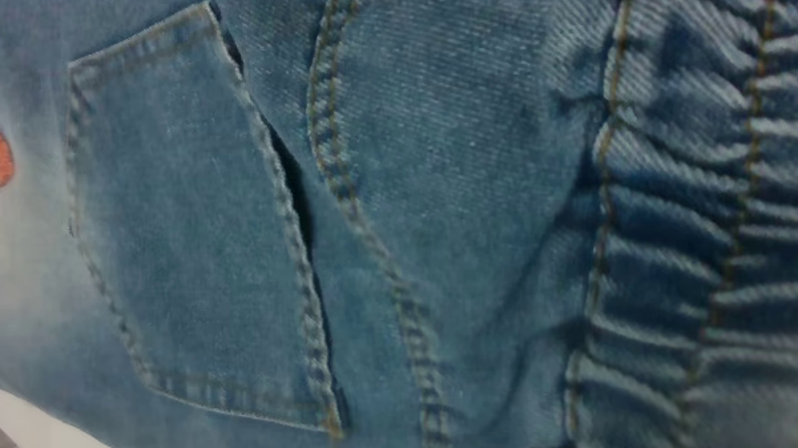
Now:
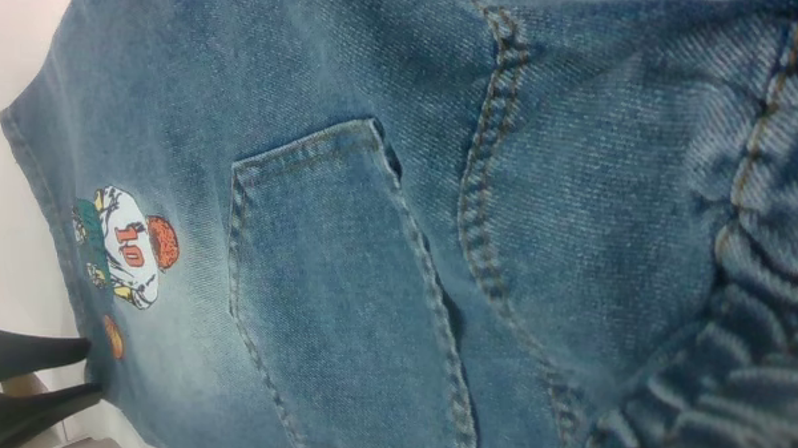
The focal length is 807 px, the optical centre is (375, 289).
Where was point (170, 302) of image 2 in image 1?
[7, 225]
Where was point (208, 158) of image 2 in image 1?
[42, 59]
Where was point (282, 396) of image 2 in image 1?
[128, 323]
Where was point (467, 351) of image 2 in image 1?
[319, 260]
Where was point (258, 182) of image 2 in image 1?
[97, 84]
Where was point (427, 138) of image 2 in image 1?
[272, 22]
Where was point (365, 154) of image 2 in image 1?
[207, 45]
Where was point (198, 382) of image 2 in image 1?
[39, 312]
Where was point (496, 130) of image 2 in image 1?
[345, 13]
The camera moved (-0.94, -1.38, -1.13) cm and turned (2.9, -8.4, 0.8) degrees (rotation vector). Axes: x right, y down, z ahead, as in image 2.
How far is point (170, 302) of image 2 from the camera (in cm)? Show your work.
Match in image 1: (7, 225)
Lens distortion: small
Without the rotation = (7, 225) rotated by (-2.9, 8.4, -0.8) degrees = (142, 272)
Shift in y = 272 - 302 = -30 px
Pixels from centre = 272 - 289 = -17 px
Depth = (focal length · move down - pixels from centre · move ahead) / shift = (807 · (-1.38) - (-17) · (-1.13)) / (-30) = (-1113.66 - 19.21) / (-30) = -1132.87 / (-30) = 37.8 cm
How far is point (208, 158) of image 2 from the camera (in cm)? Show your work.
Match in image 1: (42, 59)
Lens distortion: small
Without the rotation = (42, 59) rotated by (-2.9, 8.4, -0.8) degrees = (174, 116)
Shift in y = 116 - 158 = -42 px
Pixels from centre = 116 - 289 = -173 px
Depth = (focal length · move down - pixels from centre · move ahead) / shift = (807 · (-1.38) - (-173) · (-1.13)) / (-42) = (-1113.66 - 195.49) / (-42) = -1309.15 / (-42) = 31.2 cm
